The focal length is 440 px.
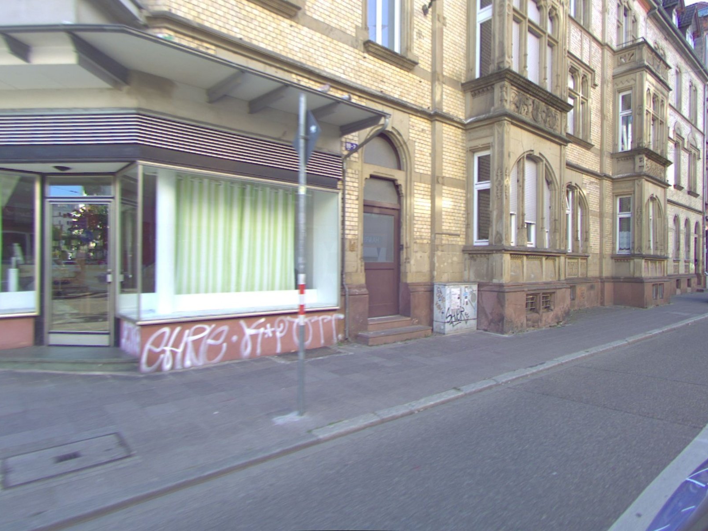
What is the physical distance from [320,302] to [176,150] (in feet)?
10.7

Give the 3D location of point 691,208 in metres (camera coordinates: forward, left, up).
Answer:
(24.25, -18.41, 3.01)

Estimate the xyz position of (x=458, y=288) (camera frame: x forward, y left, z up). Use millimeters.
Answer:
(9323, -2207, -469)

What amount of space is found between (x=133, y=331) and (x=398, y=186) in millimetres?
5701

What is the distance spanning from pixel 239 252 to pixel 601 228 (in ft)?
45.5

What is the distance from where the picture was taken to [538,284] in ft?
33.7

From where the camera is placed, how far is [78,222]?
44.7ft

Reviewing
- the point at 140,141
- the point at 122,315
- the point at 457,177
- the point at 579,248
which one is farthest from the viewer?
the point at 579,248

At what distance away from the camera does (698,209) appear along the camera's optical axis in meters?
25.3

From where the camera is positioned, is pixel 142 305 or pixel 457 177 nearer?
pixel 142 305

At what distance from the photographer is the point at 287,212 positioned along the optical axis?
25.7 feet

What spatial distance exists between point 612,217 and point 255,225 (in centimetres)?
1430

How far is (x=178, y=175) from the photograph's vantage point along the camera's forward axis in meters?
6.45

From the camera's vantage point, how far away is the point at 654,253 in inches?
636

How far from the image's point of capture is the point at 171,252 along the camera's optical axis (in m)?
6.12

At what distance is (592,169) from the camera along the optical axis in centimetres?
1529

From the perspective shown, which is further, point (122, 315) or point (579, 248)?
point (579, 248)

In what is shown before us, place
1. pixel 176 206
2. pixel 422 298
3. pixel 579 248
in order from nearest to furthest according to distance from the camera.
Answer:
pixel 176 206
pixel 422 298
pixel 579 248

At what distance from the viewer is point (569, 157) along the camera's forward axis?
1408cm

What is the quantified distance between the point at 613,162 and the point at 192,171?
1577cm

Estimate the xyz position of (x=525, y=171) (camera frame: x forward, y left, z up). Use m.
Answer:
(10.25, -3.98, 2.10)

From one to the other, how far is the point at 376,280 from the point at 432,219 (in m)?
1.94

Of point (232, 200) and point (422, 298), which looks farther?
point (422, 298)
